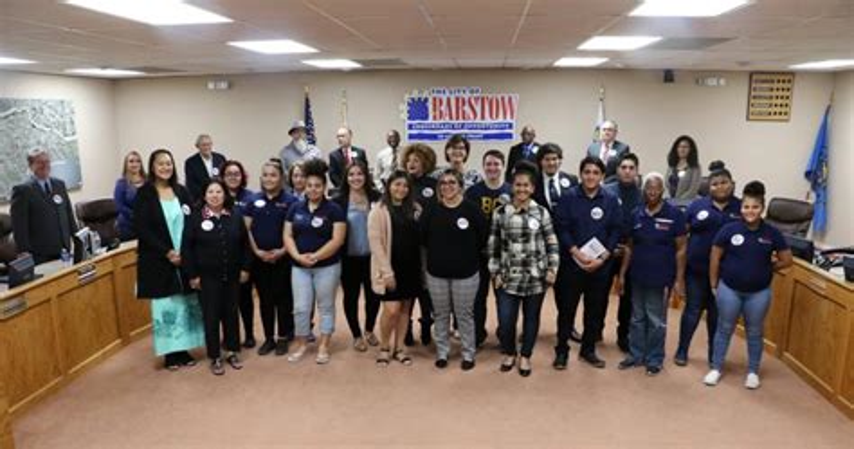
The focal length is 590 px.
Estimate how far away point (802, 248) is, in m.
4.00
